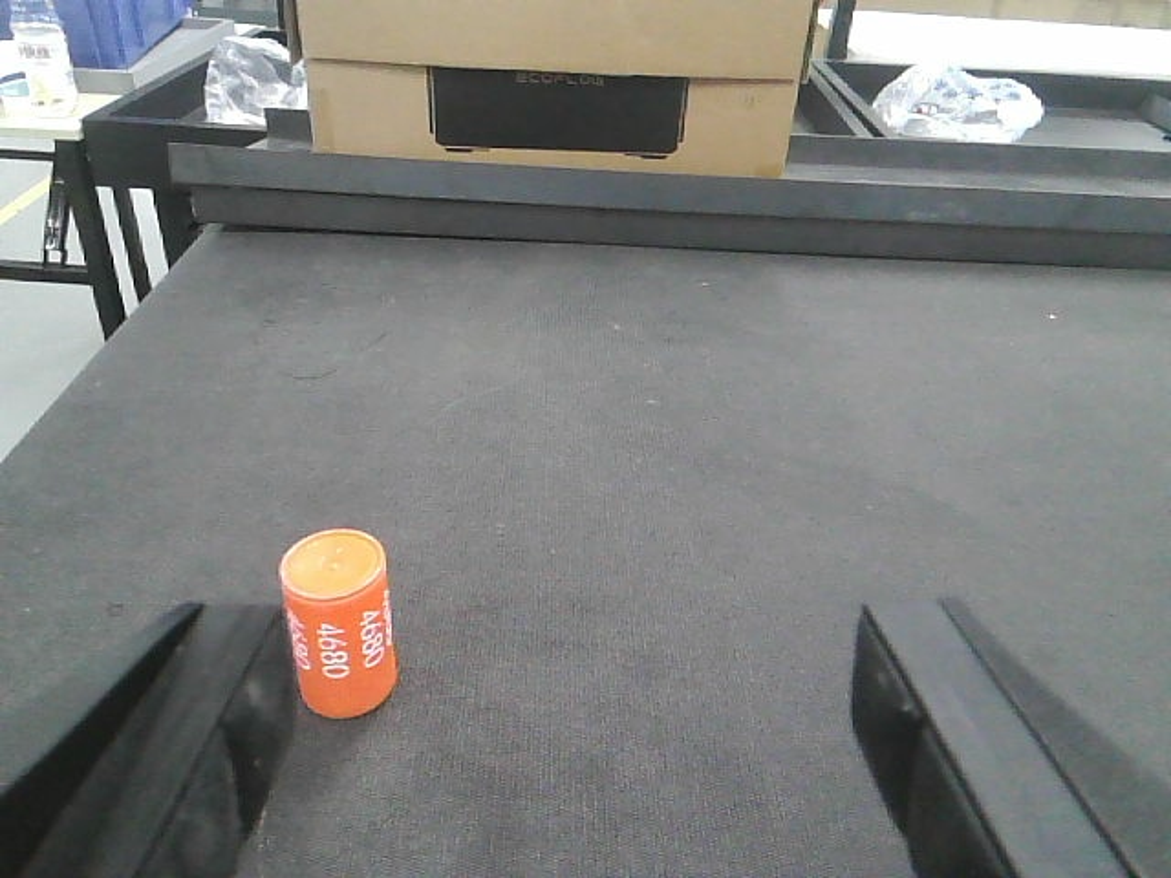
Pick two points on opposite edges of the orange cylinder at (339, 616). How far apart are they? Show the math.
Actual size ≈ 8.5 cm
Edge pixels: (328, 532), (354, 716)
Size in the image = √((354 - 328)² + (716 - 532)²) = 186 px
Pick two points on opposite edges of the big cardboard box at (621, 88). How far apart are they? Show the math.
Actual size ≈ 45.0 cm
Edge pixels: (310, 88), (796, 88)
Size in the image = 796 - 310 = 486 px
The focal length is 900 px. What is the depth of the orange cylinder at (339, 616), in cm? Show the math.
Depth = focal length · actual size / size in the image = 900 · 8.5 / 186 = 41.1 cm
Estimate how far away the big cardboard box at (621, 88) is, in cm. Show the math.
Depth = focal length · actual size / size in the image = 900 · 45.0 / 486 = 83.3 cm
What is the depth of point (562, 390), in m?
0.665
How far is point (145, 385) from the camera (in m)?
0.652
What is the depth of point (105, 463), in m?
0.571
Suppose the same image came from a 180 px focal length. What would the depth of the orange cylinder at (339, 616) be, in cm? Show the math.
Depth = focal length · actual size / size in the image = 180 · 8.5 / 186 = 8.2 cm
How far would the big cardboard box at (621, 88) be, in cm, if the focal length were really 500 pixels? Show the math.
Depth = focal length · actual size / size in the image = 500 · 45.0 / 486 = 46.3 cm
